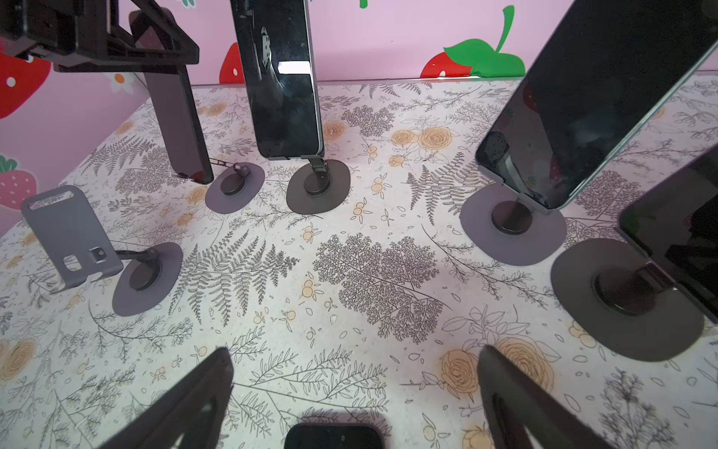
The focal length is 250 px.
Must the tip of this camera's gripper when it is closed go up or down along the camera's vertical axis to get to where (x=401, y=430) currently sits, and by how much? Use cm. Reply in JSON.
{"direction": "down", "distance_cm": 8.7}

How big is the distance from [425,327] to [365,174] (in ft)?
0.57

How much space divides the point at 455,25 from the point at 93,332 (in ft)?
1.86

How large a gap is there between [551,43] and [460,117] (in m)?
0.16

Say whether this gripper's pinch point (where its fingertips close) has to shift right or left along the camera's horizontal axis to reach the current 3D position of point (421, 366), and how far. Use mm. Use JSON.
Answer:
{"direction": "right", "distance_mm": 52}

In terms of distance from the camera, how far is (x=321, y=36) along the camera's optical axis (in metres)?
0.42

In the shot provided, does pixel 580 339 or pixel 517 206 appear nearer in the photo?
pixel 580 339

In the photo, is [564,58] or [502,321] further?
[502,321]

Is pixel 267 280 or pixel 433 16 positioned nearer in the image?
pixel 267 280

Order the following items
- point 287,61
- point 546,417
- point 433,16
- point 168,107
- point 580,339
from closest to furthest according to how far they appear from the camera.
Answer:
point 546,417 < point 580,339 < point 287,61 < point 168,107 < point 433,16

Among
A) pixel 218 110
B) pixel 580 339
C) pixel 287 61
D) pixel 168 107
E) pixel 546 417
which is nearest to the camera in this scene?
pixel 546 417

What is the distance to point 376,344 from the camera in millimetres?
207

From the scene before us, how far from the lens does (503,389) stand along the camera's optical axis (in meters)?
0.08

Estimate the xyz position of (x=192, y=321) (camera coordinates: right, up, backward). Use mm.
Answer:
(-163, -97, -254)

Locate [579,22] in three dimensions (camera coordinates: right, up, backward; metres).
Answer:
(0.137, 0.111, -0.153)

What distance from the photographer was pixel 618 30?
14.1 centimetres

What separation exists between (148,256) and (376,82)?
1.287 ft

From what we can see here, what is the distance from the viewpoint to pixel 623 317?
0.592ft

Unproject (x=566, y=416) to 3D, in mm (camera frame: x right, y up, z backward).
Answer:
(52, -46, -62)

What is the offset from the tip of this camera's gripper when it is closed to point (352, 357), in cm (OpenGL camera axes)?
(-0.1, -5.6, -11.1)

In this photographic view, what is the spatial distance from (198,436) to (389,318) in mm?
158

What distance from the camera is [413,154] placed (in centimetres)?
30.9

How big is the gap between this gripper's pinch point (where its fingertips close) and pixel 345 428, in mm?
116

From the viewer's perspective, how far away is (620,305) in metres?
0.18

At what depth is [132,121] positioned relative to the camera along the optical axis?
526 mm

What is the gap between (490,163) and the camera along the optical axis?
193 mm

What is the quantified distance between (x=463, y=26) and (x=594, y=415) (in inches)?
16.26
